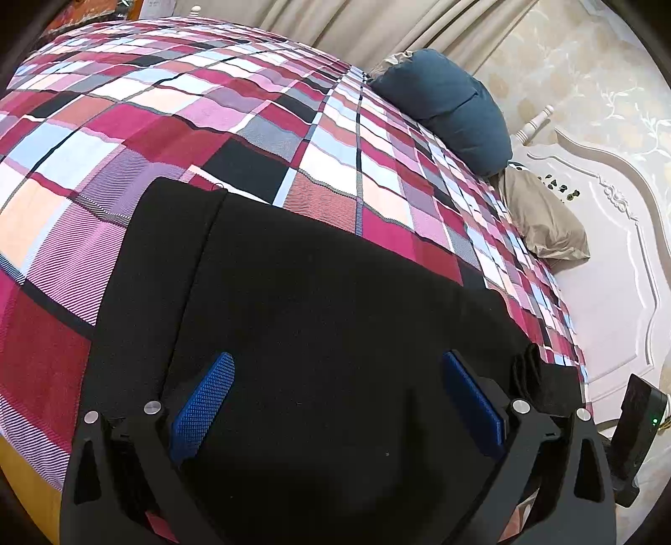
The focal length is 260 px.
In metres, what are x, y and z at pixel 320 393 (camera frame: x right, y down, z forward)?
(-0.008, 0.053, 0.113)

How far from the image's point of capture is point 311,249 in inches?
5.21

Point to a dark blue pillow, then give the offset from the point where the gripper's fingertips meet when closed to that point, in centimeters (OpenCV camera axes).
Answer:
(453, 104), offset (35.8, -57.7, 46.4)

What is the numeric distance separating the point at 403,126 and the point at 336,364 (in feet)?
2.00

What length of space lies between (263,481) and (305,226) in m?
0.13

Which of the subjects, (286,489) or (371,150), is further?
(371,150)

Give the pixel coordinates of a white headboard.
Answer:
(608, 259)

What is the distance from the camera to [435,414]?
13.4 cm

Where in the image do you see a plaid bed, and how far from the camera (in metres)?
[168,125], 0.154 metres

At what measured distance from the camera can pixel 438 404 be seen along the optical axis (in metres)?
0.14

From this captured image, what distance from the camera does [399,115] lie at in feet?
2.00

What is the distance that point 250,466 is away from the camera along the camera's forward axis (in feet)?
0.27

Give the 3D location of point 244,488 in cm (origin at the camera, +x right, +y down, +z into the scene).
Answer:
(-3.8, 8.4, 7.4)

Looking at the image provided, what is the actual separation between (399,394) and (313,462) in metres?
0.06

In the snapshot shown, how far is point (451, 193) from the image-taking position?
445 millimetres

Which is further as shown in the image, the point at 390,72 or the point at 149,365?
the point at 390,72

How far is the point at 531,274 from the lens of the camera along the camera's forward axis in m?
0.51

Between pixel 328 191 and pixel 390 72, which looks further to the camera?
pixel 390 72

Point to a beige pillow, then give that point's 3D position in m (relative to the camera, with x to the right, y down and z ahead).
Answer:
(541,217), at (0.664, -0.205, 0.623)

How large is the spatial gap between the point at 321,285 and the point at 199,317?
6.3cm

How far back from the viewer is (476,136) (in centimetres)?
64.4
